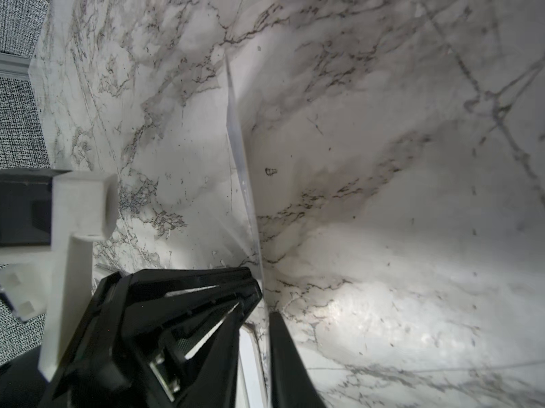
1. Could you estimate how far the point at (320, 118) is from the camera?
120 mm.
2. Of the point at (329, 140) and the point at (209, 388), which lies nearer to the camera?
The point at (209, 388).
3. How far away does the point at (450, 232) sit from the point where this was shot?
100 mm.
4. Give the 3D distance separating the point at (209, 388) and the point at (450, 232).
103 mm.
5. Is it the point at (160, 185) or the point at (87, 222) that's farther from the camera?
The point at (160, 185).
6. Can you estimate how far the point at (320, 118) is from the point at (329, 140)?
12 mm.
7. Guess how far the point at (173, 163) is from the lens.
207 mm.
